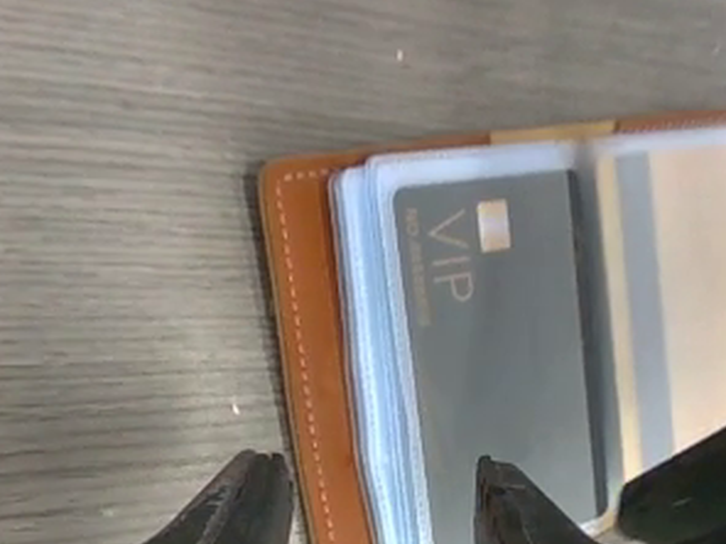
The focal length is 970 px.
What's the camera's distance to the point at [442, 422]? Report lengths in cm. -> 20.6
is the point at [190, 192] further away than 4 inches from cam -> Yep.
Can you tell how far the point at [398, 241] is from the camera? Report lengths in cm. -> 20.1
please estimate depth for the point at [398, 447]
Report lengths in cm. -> 20.1
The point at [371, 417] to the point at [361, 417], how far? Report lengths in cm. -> 0.2
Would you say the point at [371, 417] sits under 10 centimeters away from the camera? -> Nope.
